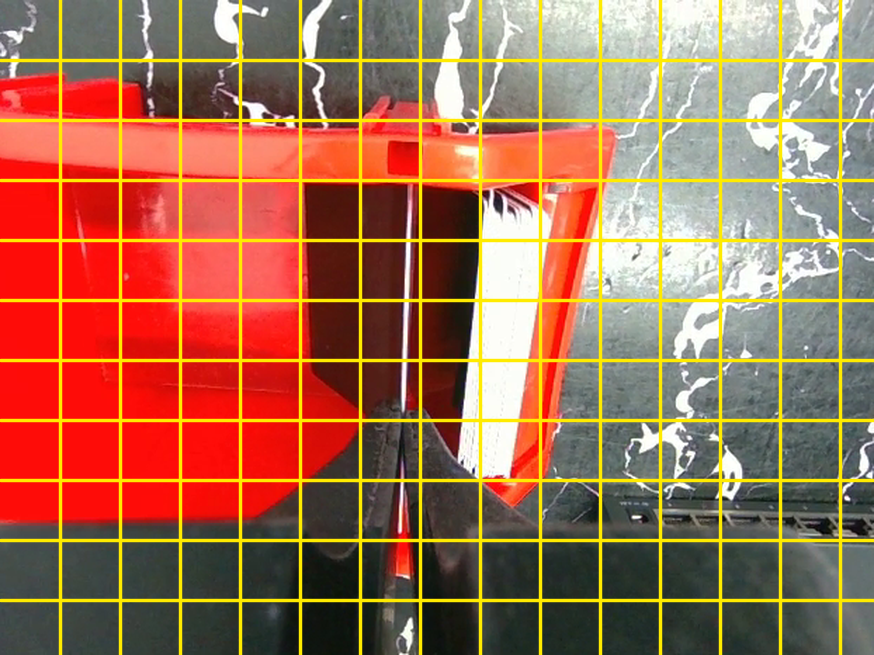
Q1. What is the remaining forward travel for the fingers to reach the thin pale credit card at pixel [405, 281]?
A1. 3.4 centimetres

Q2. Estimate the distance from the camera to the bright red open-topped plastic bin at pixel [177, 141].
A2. 11.9 centimetres

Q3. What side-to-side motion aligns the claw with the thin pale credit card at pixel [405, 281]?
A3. right: 0.1 centimetres

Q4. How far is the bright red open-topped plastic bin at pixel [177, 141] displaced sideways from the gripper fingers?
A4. left: 4.4 centimetres

